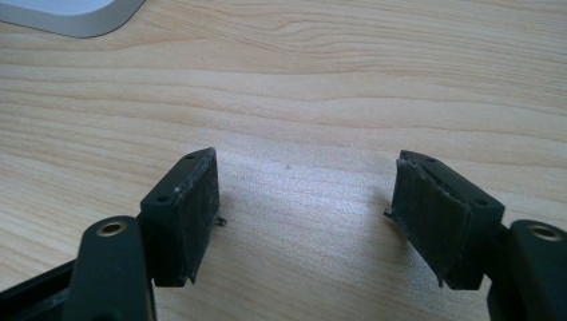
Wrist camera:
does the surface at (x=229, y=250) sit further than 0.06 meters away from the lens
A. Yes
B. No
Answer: A
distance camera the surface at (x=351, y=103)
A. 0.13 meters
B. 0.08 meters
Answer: A
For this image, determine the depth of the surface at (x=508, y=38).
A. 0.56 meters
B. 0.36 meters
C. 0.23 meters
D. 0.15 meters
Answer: D
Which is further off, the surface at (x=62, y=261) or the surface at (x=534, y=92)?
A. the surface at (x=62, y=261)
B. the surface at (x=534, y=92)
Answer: B
